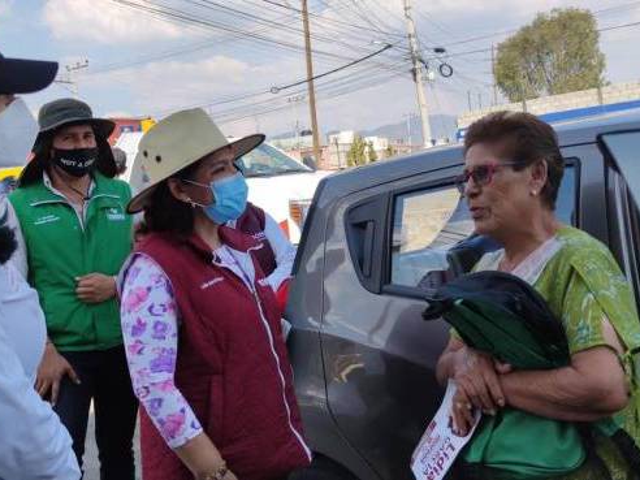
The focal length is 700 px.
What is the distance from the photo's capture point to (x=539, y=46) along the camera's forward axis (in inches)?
1782

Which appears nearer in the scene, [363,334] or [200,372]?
[200,372]

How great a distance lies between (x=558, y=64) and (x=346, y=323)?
4700cm

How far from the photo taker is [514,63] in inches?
1808

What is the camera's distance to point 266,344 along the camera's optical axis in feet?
6.40

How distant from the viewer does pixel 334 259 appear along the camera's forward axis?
2.47 meters

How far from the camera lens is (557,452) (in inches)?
57.4

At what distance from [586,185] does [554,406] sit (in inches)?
27.7

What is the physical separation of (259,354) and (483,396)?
2.12ft

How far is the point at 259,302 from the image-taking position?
2001 mm

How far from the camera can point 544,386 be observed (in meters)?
1.45

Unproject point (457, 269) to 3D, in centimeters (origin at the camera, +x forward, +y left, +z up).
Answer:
(220, -43, -9)

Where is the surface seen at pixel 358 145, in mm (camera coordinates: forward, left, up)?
(35129, -1914, 4748)

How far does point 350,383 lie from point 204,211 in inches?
29.5

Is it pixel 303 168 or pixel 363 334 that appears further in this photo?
pixel 303 168

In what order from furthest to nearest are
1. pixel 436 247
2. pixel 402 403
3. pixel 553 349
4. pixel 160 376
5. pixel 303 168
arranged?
pixel 303 168 → pixel 436 247 → pixel 402 403 → pixel 160 376 → pixel 553 349

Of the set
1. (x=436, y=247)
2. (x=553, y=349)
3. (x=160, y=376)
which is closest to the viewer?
(x=553, y=349)

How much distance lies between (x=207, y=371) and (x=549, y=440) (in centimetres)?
87

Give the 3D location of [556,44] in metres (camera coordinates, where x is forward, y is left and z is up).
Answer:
(45.09, -15.08, 12.47)

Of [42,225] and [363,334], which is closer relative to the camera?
[363,334]

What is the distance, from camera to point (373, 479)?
2.22 m

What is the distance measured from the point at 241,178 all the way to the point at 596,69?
47.6m

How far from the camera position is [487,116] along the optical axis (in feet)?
5.79
